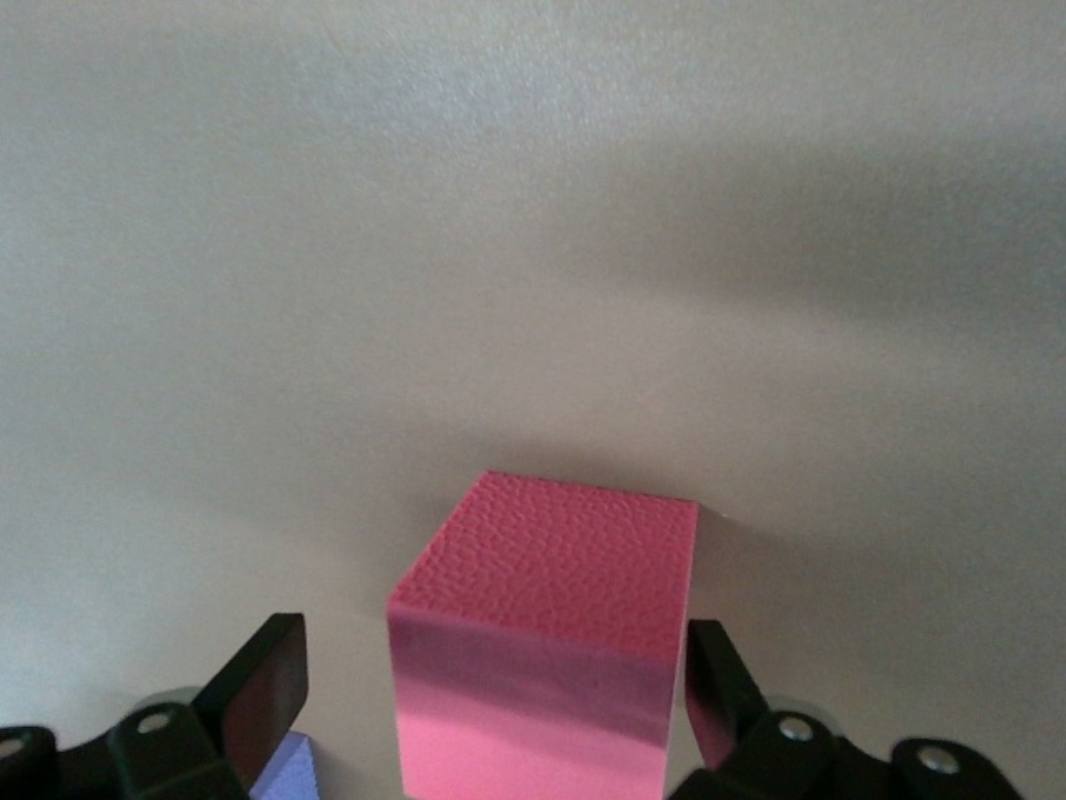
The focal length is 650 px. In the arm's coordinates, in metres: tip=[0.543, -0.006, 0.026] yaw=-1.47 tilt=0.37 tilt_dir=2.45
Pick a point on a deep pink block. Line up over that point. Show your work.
Deep pink block: pixel (538, 612)
Going straight down, the gripper lands at: (497, 651)
Offset right in the picture ≈ 0.017 m
Offset up in the picture ≈ 0.033 m
Picture right, in the arm's axes = (cos(yaw), sin(yaw)) = (cos(-1.47), sin(-1.47)) = (0.101, -0.995)
Picture up, in the arm's axes = (-sin(yaw), cos(yaw)) = (0.995, 0.101)
Move = offset right × picture right + offset up × picture up = 0.017 × (0.101, -0.995) + 0.033 × (0.995, 0.101) = (0.035, -0.014) m
Goal = tip + move = (0.543, -0.006) + (0.035, -0.014) = (0.578, -0.020) m
Length of the move = √(0.035² + (-0.014)²) = 0.038 m
Already lined up (within 0.02 m)? 0.038 ≥ 0.02, so no
